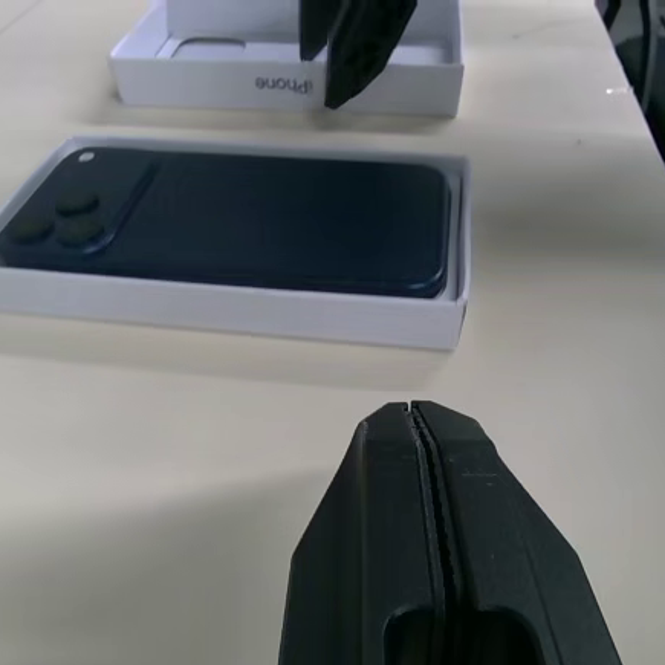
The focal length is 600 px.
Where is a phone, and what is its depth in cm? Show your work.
Location: (165, 207)
Endpoints: (22, 205), (448, 232)
Size in the image = √((448 - 22)² + (232 - 205)²) = 427 px
True size ≈ 15.0 cm
Distance = focal length × true size / size in the image = 600 × 15.0 / 427 = 21.1 cm
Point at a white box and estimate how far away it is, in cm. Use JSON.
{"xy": [337, 317], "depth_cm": 18.9}
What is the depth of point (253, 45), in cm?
34.0
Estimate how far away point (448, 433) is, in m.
0.079
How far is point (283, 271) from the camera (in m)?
0.192
